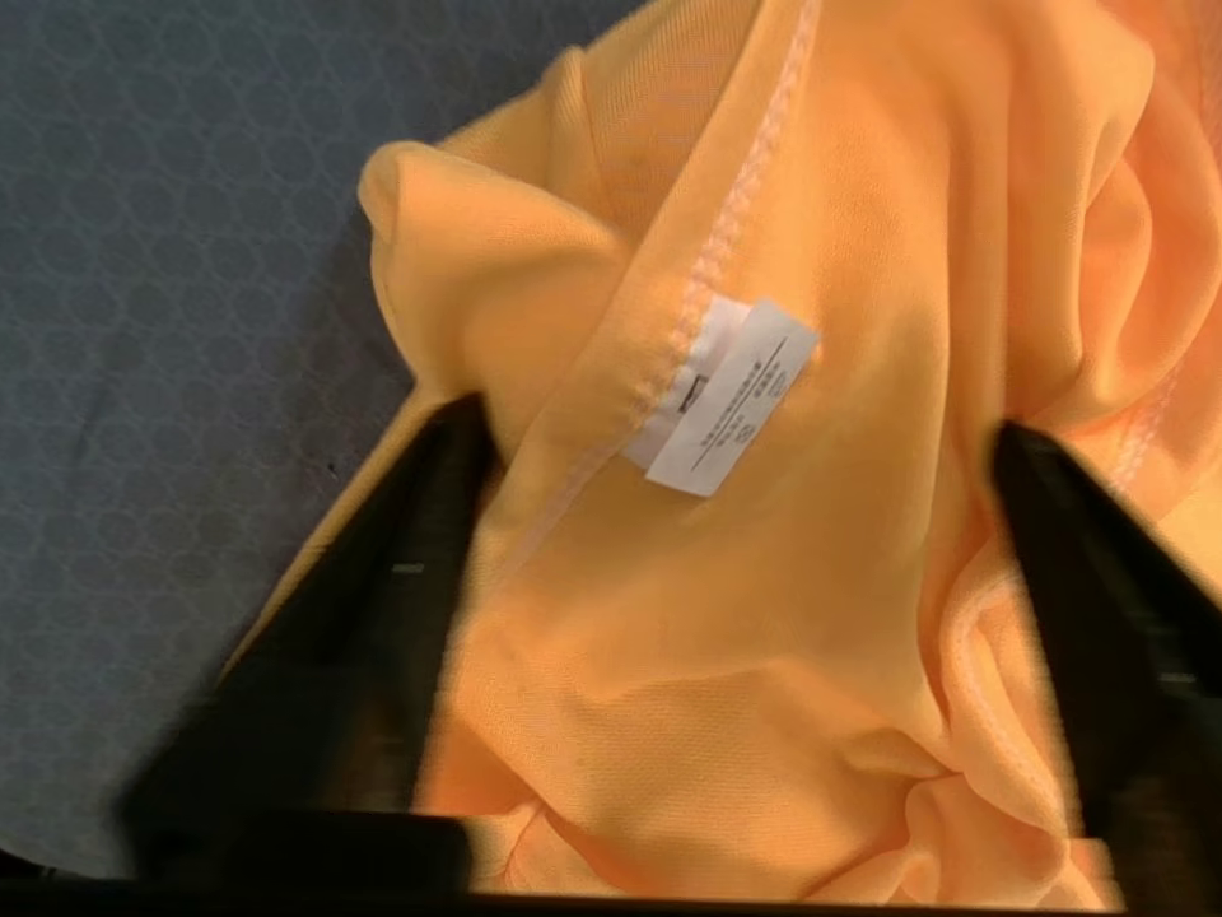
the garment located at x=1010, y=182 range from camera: 116 mm
